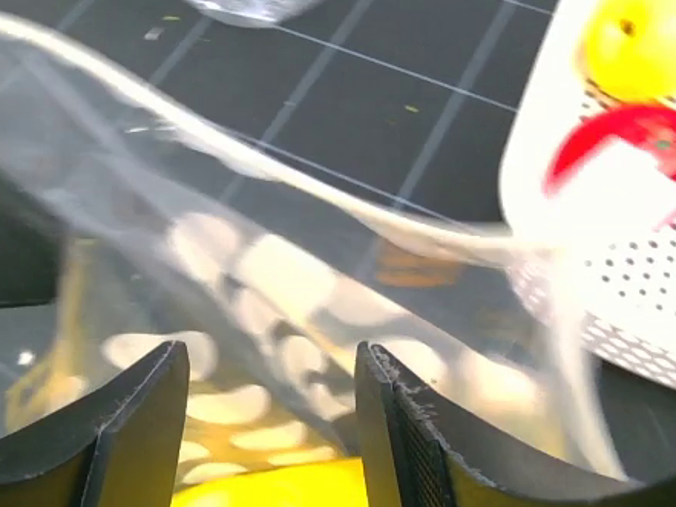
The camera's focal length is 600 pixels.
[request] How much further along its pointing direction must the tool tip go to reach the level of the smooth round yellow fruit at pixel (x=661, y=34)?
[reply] 267 mm
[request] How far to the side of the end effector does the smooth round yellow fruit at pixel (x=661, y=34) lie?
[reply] right by 232 mm
